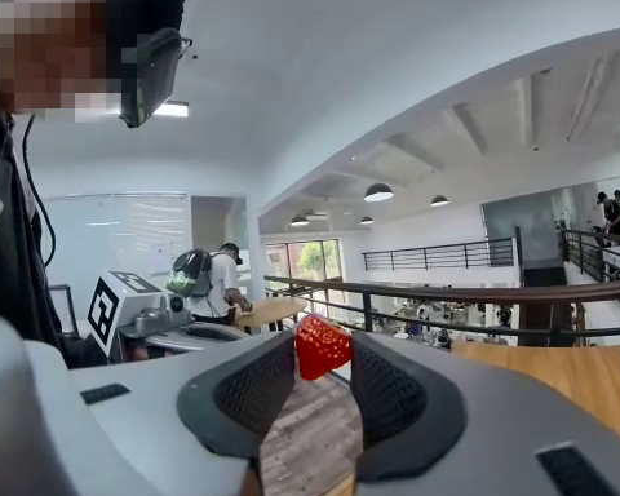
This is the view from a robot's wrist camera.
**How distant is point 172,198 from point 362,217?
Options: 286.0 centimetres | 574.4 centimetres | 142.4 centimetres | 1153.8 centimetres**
574.4 centimetres

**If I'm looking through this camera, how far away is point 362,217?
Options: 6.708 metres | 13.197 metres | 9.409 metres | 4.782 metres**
6.708 metres

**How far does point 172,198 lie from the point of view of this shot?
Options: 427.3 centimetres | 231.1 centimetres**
231.1 centimetres

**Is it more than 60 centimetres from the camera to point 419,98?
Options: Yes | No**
Yes

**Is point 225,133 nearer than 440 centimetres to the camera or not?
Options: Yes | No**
Yes

